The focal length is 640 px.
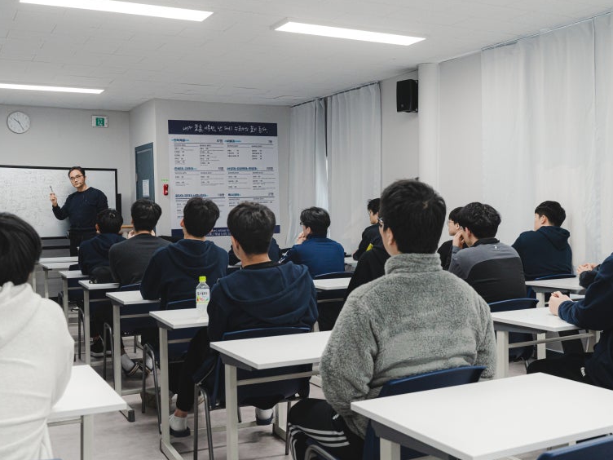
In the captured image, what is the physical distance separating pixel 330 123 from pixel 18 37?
430 centimetres

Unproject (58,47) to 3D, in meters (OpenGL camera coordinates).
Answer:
(-2.27, 1.67, -5.92)

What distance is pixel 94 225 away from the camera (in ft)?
29.3

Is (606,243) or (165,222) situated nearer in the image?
(606,243)

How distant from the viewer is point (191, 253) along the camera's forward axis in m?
3.94

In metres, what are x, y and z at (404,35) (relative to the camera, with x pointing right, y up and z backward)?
(0.86, 1.70, -5.59)

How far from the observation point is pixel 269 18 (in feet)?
16.6

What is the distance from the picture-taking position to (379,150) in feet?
25.6

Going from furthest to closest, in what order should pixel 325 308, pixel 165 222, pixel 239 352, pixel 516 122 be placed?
pixel 165 222
pixel 516 122
pixel 325 308
pixel 239 352

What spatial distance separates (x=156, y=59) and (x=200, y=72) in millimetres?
782

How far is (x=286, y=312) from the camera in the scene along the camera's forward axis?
9.77 feet

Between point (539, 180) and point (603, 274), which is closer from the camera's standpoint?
point (603, 274)

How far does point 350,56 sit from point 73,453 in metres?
4.48

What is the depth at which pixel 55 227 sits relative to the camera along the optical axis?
912cm

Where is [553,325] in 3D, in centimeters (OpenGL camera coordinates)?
(111, -43, -287)

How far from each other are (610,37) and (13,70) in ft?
19.1

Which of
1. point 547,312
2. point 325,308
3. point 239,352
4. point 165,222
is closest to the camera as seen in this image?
point 239,352

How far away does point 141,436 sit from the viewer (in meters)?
3.85

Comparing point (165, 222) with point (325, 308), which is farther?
point (165, 222)

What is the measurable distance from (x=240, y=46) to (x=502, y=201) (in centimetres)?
286

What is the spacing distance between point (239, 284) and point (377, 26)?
3211mm

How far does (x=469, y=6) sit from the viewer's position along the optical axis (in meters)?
4.81

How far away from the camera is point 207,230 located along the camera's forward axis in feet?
13.2
